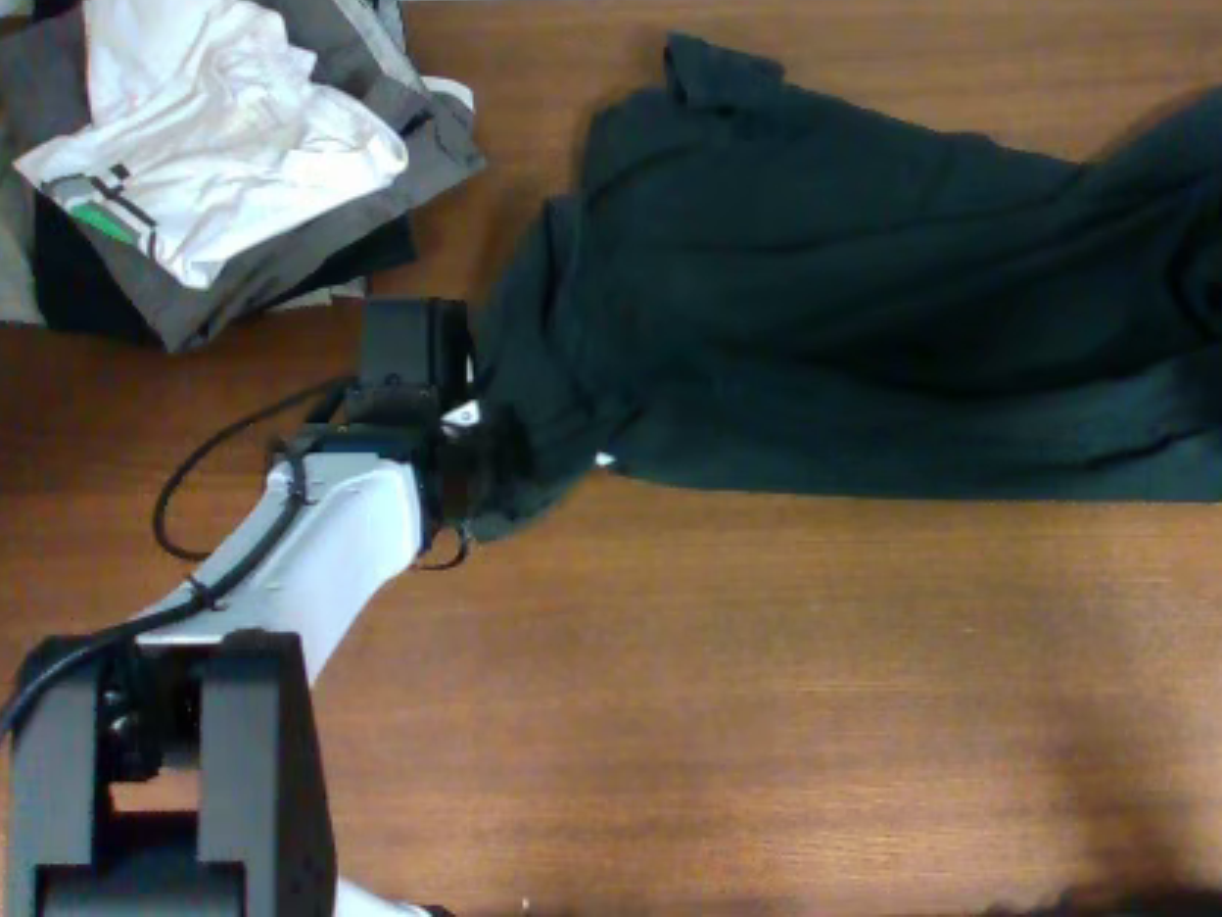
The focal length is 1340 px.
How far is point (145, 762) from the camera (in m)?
0.491
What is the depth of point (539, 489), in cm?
84.2
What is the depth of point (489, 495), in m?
0.841
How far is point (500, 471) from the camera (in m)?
0.842
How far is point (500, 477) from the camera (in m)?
0.842
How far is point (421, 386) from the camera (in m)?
0.719
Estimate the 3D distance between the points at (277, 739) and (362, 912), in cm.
18.5
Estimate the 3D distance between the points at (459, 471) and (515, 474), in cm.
13.8
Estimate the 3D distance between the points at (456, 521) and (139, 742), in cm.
35.6
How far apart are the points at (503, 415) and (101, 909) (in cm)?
43.1
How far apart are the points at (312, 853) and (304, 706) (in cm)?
5.3
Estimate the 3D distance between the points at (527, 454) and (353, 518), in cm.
25.7
